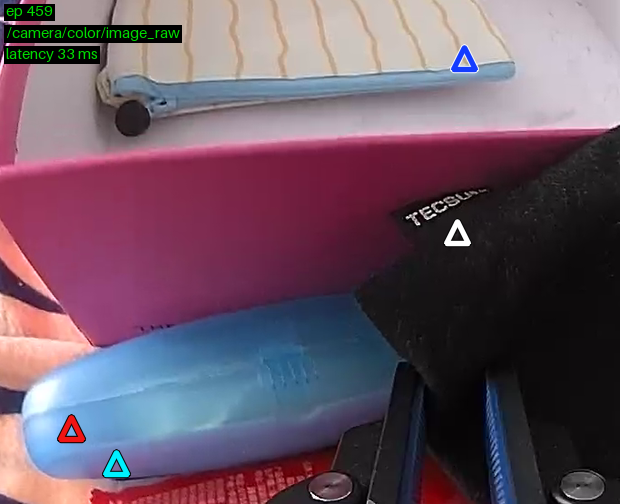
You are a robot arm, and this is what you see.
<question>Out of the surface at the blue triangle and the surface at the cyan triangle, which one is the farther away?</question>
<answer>surface at the blue triangle</answer>
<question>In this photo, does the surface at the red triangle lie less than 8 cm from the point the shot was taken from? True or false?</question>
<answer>false</answer>
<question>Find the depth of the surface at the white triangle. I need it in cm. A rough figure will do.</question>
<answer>11</answer>
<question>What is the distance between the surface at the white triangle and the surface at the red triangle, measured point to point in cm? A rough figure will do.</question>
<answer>11</answer>
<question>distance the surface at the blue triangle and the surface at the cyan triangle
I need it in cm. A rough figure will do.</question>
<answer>21</answer>
